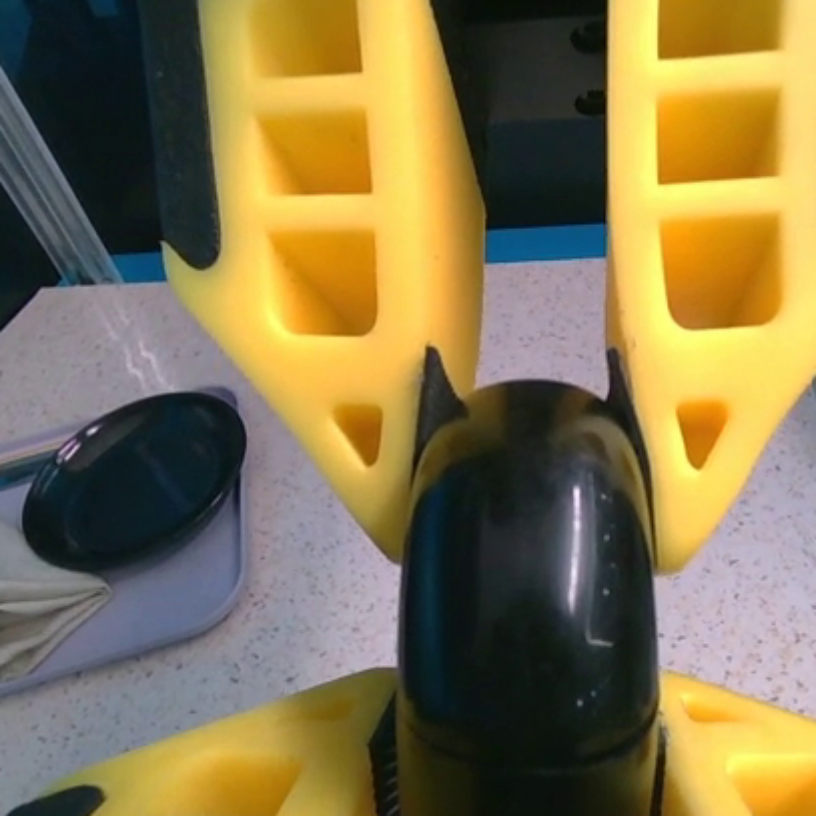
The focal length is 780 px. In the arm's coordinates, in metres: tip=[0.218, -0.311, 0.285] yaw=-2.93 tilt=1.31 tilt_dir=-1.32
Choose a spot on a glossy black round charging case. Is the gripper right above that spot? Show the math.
Glossy black round charging case: pixel (528, 624)
Spot straight below the gripper: (517, 710)
Gap right in the image: about 0.006 m
Gap up in the image: about -0.011 m (measured in the arm's xy plane; from this camera angle, the point appears above the landing spot)
Image right, in the arm's axes = (cos(yaw), sin(yaw)) = (cos(-2.93), sin(-2.93)) = (-0.978, -0.210)
Image up, in the arm's axes = (-sin(yaw), cos(yaw)) = (0.210, -0.978)
Move = gap right * image right + gap up * image up = 0.006 * (-0.978, -0.210) + (-0.011) * (0.210, -0.978) = (-0.008, 0.009) m
Goal = tip + move = (0.218, -0.311) + (-0.008, 0.009) = (0.210, -0.302) m
Length of the move = sqrt((-0.008)^2 + 0.009^2) = 0.012 m
Lined up (within 0.02 m)? 0.012 < 0.02, so yes
